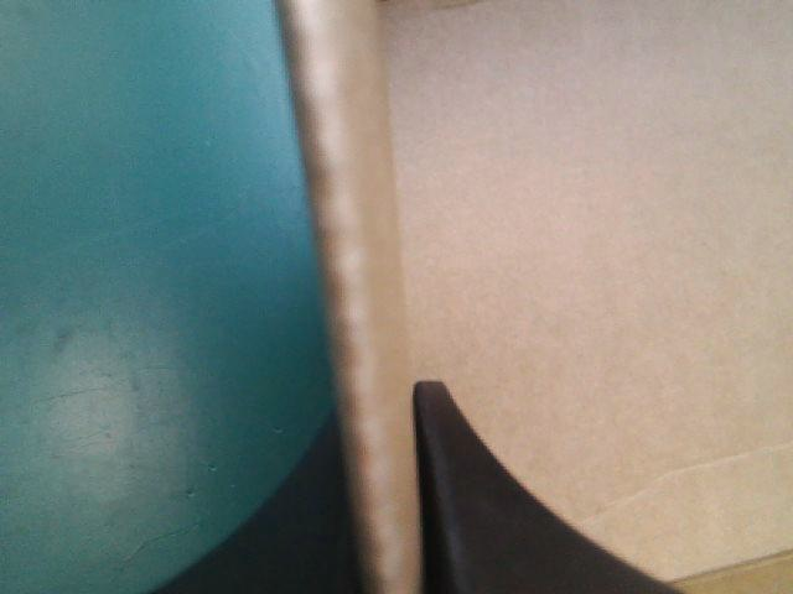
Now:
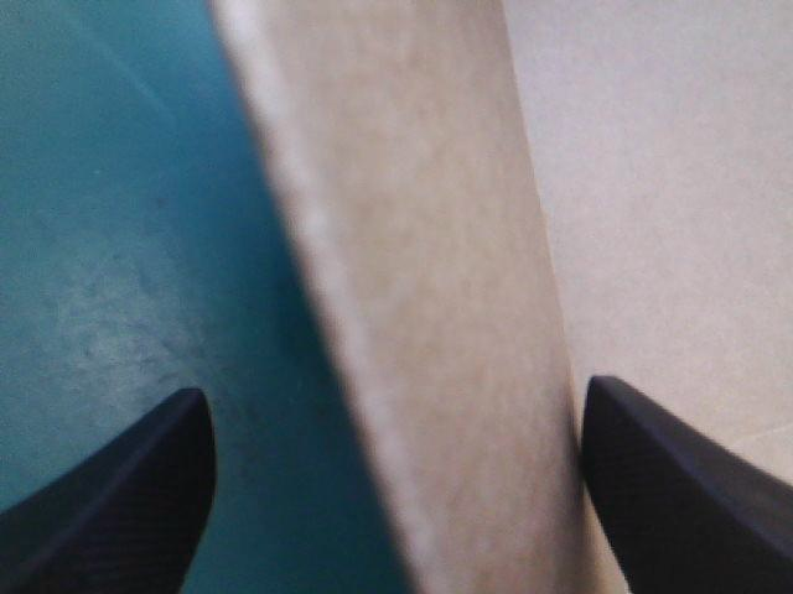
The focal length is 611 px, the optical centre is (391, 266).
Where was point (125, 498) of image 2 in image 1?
on the gripper
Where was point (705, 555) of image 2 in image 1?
on the gripper
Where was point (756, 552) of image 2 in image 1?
on the gripper
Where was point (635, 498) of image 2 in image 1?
on the gripper
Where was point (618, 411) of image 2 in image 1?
on the gripper
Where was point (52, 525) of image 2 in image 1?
on the gripper
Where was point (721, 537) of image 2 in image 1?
on the gripper
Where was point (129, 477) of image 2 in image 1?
on the gripper
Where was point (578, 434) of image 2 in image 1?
on the gripper
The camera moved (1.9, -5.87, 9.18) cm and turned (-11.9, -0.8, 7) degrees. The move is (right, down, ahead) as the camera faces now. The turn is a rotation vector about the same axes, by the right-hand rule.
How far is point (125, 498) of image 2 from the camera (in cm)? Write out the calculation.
Match in image 1: it moves with the camera, so can't triangulate
Depth ≈ 8.4 cm
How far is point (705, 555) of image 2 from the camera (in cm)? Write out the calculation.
Match in image 1: it moves with the camera, so can't triangulate
Depth ≈ 7.8 cm
